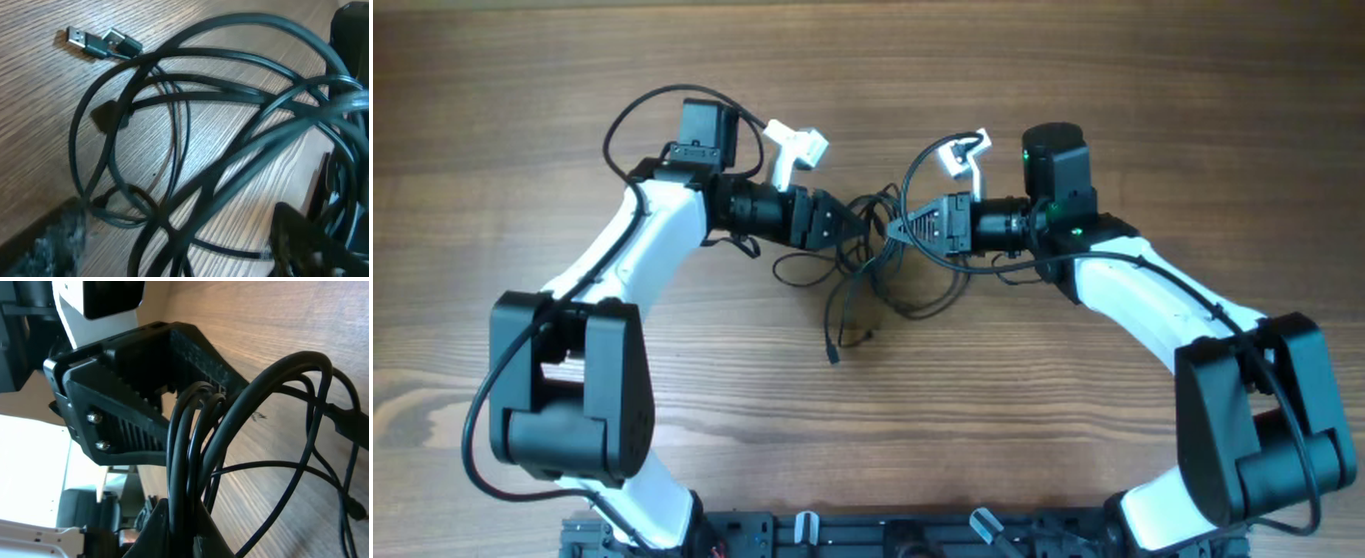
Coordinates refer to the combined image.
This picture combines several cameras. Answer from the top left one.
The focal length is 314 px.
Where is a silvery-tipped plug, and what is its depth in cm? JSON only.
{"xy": [90, 42], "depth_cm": 21.2}
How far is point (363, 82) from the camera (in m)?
0.125
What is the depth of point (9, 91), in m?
0.175
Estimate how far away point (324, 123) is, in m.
0.094
